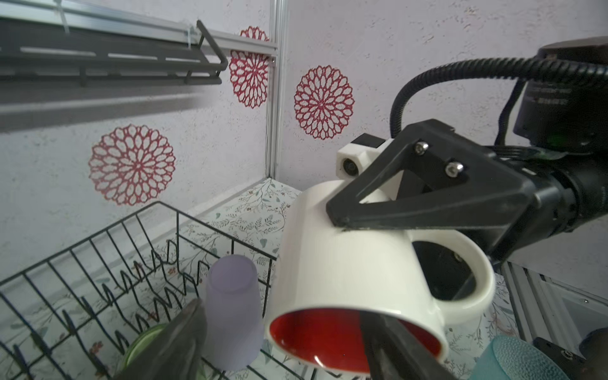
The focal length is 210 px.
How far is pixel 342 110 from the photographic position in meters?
0.655

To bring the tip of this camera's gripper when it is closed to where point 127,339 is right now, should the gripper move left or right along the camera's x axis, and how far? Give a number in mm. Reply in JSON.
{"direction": "left", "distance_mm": 246}

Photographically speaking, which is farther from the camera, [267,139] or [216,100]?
[267,139]

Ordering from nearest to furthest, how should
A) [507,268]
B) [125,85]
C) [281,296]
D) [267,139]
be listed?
[281,296]
[125,85]
[507,268]
[267,139]

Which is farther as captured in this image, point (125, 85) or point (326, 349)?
point (125, 85)

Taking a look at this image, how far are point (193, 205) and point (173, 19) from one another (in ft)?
1.384

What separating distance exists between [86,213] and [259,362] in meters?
0.418

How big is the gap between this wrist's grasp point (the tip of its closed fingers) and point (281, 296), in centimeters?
0.6

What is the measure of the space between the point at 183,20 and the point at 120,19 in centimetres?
14.1

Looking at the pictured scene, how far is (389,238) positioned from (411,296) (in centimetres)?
2.5

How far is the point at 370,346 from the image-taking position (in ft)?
0.284

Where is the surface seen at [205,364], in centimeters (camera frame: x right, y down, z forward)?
(-11.5, 23.9, 30.8)

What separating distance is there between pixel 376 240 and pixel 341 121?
0.624 metres

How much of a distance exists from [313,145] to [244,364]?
2.004ft

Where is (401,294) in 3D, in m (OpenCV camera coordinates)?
(0.044, 0.038, 0.081)

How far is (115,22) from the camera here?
343 millimetres

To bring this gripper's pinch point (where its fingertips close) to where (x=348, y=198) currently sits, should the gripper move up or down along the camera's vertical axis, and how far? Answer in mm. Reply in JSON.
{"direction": "up", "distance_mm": 46}

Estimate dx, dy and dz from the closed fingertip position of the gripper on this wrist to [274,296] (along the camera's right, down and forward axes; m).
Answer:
(-0.005, -0.003, 0.007)

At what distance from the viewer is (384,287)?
0.268ft

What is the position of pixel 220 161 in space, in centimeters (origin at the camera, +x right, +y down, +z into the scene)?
(-20.5, -7.8, 66.5)

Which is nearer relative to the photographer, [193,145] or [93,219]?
[93,219]

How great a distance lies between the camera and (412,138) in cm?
12.5

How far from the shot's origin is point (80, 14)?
0.310 metres

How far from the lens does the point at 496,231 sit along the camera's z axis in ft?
0.336

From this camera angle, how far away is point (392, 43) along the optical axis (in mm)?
530

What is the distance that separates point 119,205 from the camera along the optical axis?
0.465 m

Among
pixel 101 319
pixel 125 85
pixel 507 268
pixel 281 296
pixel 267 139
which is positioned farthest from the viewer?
pixel 267 139
